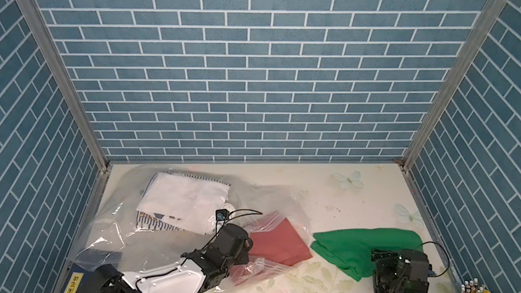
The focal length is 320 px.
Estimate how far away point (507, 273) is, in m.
0.802
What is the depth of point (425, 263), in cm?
69.0
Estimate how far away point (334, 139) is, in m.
1.185
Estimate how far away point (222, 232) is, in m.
0.698
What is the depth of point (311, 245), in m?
0.998
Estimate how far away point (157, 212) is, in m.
0.997
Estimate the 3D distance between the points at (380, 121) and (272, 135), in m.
0.381
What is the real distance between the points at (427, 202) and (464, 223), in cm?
20.8
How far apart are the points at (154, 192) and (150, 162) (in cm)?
25.0
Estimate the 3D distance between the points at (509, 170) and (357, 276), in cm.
46.4
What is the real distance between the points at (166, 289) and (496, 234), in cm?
85.0
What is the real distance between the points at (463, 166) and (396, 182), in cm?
25.0
